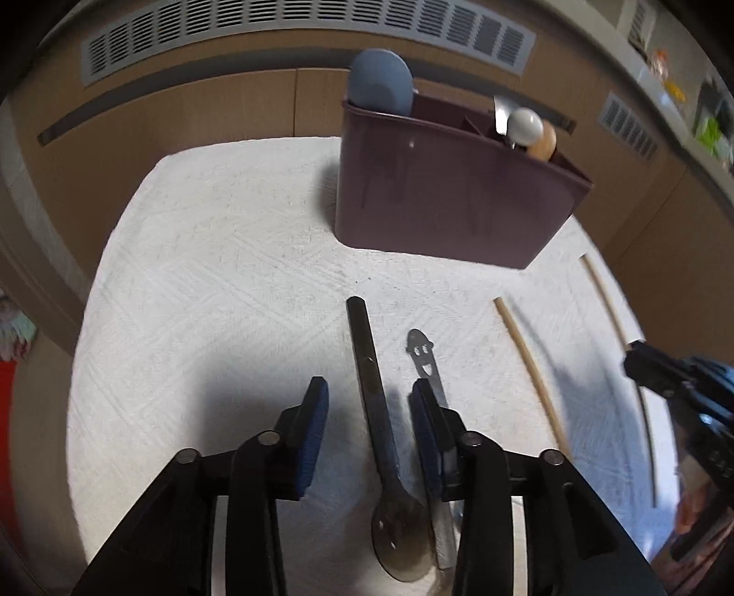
**Question:** What's the distance from my viewpoint to the dark spoon at 383,440 (m)?
**Answer:** 0.135

**Question:** What is the distance between the camera and the white cloth at 207,275 (m)?
**Answer:** 0.172

**Question:** The spot at 400,472 is it farther from camera than the spot at 400,375?
**Answer:** No.

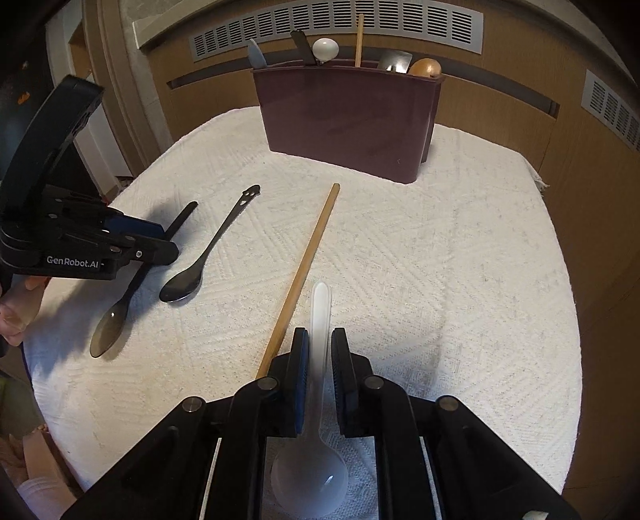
**Question:** What's the distance from my viewpoint to the plastic spoon at 316,460 (m)?
**Answer:** 0.081

**Question:** What is the distance between the camera and the wooden chopstick at 304,271 (m)?
**Answer:** 0.157

**Question:** The spot at 514,183 is it farther from camera than the spot at 432,100?
**Answer:** Yes.

